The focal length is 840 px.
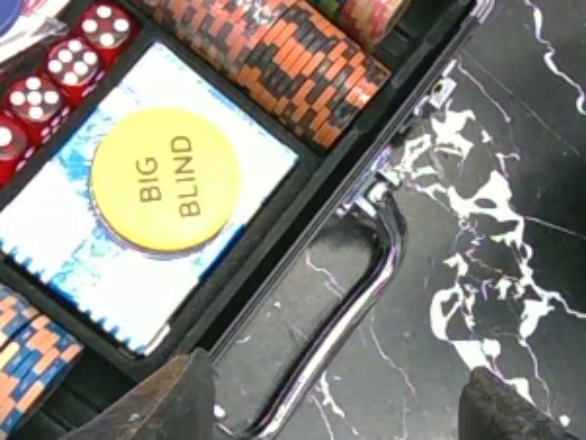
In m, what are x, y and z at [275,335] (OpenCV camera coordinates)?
(-0.006, 0.044, 0.319)

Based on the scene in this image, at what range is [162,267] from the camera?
28.8cm

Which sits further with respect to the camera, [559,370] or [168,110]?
[559,370]

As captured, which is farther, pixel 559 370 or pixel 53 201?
pixel 559 370

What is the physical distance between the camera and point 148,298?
0.28 meters

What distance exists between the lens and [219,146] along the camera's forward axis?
0.29 m

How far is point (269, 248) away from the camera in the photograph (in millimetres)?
288

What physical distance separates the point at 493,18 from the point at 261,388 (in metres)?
0.19

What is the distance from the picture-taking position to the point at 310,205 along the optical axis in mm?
301

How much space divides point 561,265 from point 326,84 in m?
0.13

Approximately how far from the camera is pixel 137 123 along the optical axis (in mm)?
287

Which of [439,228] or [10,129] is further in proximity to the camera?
[439,228]

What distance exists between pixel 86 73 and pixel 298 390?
0.14 metres

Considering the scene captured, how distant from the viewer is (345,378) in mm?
321

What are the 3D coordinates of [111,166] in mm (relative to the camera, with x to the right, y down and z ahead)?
(-59, -17, 283)

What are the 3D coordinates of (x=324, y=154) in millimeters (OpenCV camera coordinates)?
(12, -23, 307)

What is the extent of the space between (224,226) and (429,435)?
0.12 meters

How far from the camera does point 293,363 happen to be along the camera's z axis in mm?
318

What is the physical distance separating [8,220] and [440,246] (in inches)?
6.44

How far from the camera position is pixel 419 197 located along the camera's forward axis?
342 millimetres

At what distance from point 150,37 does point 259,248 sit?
85 millimetres
